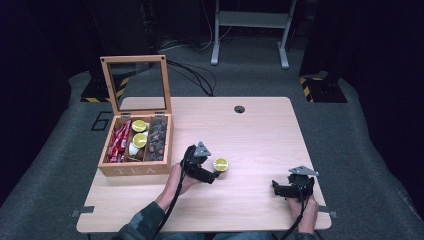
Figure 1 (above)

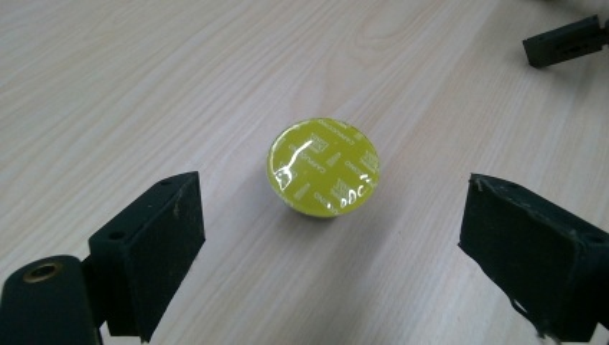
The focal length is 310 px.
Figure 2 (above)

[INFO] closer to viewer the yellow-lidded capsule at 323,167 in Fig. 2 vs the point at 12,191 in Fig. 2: the yellow-lidded capsule at 323,167 in Fig. 2
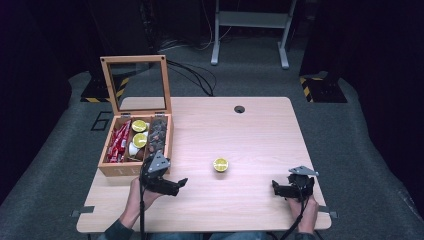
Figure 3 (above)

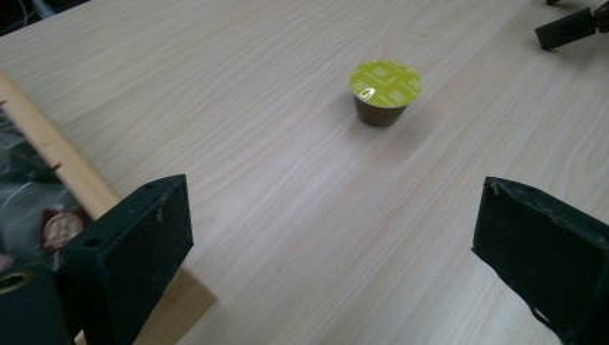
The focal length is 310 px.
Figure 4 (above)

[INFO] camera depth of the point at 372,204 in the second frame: 17.7 centimeters
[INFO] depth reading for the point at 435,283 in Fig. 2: 15.6 centimeters
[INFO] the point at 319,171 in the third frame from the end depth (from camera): 14.4 centimeters
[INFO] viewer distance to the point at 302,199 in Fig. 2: 13.9 centimeters
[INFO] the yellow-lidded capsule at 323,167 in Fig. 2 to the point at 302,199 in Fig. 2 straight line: 1.8 centimeters
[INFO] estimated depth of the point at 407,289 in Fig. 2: 15.4 centimeters
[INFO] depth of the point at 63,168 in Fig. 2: 18.3 centimeters
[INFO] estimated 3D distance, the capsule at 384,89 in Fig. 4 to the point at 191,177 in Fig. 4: 15.7 centimeters
